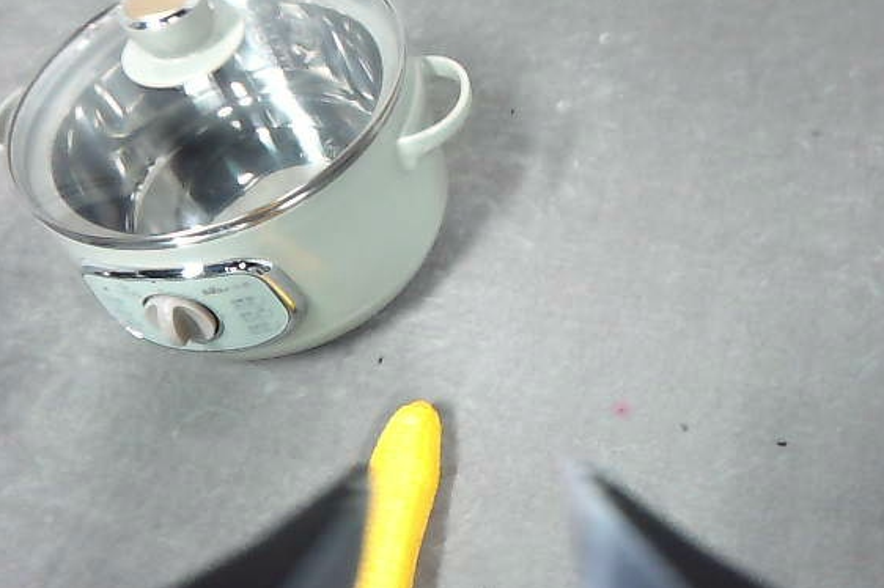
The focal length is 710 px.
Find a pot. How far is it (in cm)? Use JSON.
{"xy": [329, 266], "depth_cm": 39.9}
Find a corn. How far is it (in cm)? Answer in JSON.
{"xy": [395, 513], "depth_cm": 37.5}
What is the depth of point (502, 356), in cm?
45.6
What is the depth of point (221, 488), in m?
0.44
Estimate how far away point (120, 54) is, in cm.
45.9
